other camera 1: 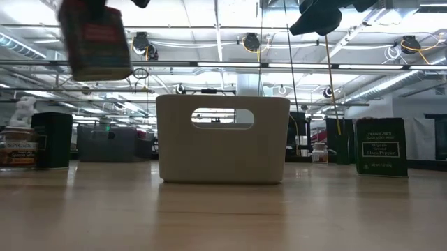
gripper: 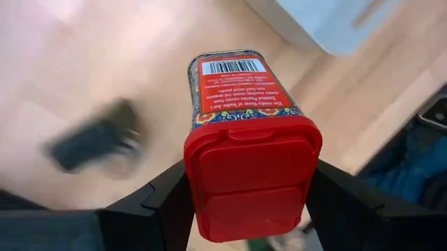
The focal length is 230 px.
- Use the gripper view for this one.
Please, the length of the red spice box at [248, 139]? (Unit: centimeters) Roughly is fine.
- 10 cm
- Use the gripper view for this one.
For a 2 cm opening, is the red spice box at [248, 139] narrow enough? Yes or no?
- no
